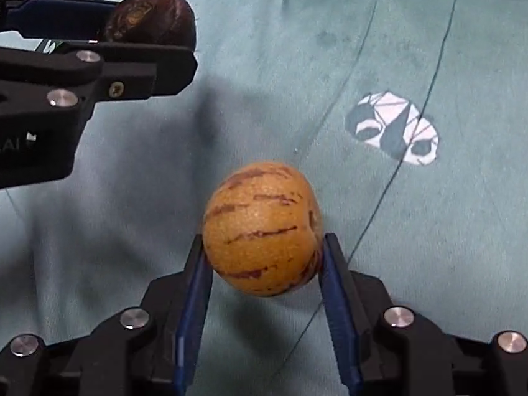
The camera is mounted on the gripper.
[request] What's the actual width across the tan striped melon-like fruit at (264, 232)?
[reply] About 33 mm.
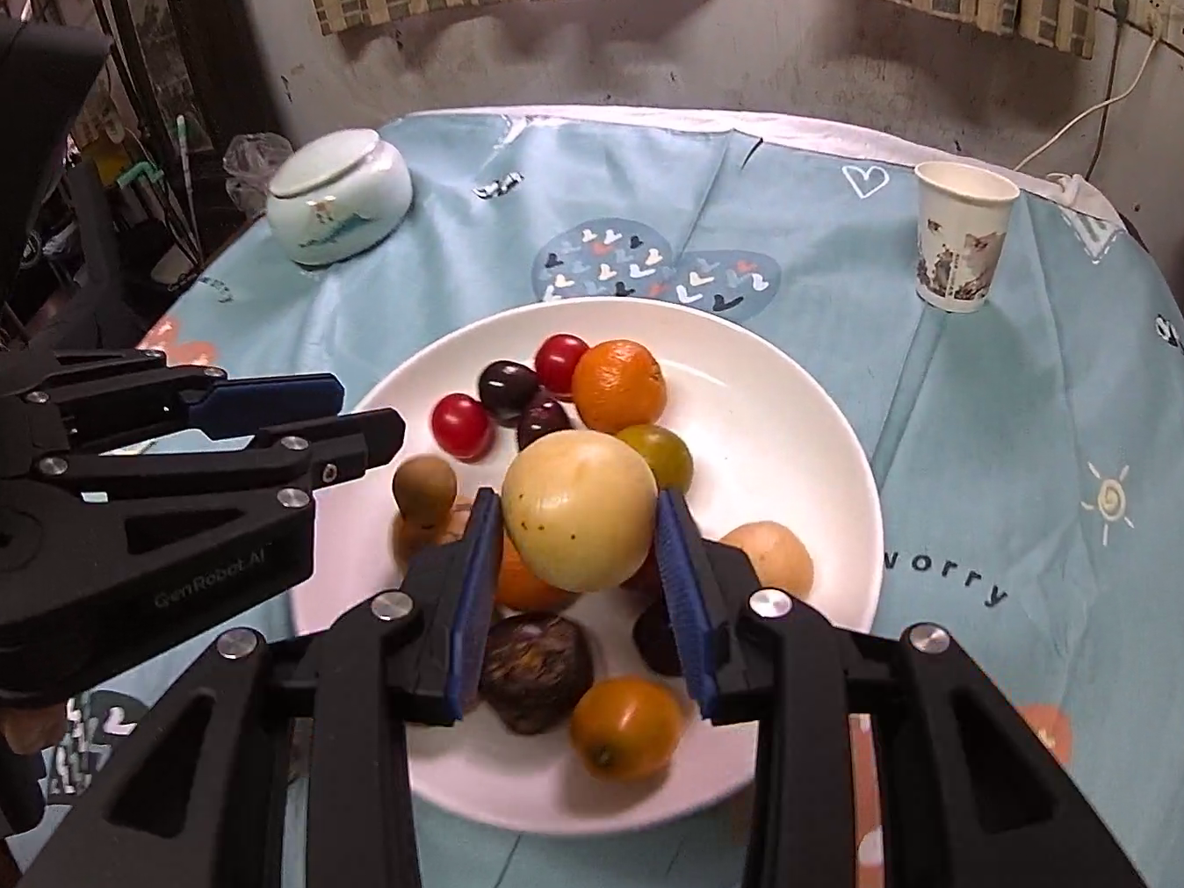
[request] What's the actual width across the dark purple fruit at (509, 385)?
[reply] About 27 mm.
